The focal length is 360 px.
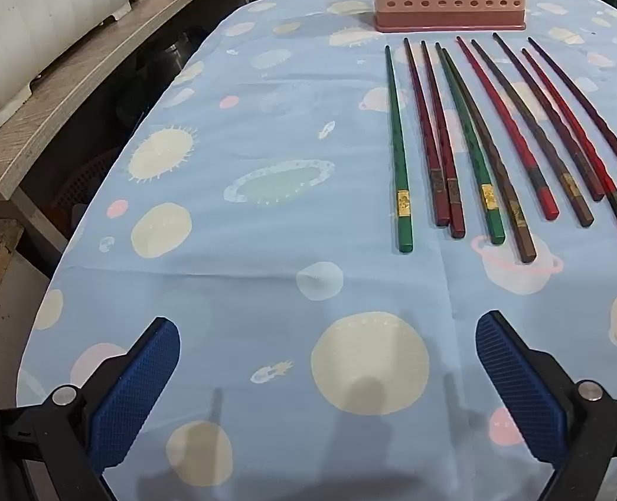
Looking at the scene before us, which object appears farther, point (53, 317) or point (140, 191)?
point (140, 191)

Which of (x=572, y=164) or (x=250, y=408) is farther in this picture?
(x=572, y=164)

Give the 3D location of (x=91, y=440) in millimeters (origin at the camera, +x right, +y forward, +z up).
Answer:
(-48, 62, -43)

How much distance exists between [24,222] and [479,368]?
16.39 inches

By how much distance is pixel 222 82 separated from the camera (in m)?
0.338

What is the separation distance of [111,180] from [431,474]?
31.5 centimetres

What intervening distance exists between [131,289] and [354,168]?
0.165 m

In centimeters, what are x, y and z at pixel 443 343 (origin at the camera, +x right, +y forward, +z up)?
(6.2, 15.9, -4.5)

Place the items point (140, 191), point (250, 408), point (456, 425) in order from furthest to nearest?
point (140, 191) → point (250, 408) → point (456, 425)

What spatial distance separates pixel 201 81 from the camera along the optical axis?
350 millimetres

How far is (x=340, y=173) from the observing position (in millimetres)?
232

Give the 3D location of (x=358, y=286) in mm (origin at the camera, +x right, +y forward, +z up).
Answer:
(26, 186, -19)

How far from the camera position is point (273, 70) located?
331mm

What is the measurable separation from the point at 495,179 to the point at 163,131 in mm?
283

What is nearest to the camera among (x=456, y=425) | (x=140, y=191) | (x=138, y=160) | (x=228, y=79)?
(x=456, y=425)

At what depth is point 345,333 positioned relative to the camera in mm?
173

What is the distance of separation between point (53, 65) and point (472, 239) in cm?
55.4

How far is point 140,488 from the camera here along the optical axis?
140 millimetres

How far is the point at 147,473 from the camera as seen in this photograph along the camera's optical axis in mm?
145

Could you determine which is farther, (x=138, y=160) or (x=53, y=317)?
(x=138, y=160)

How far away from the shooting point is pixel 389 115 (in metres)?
0.256

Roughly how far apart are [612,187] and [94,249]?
0.367 metres

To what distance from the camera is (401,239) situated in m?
0.191
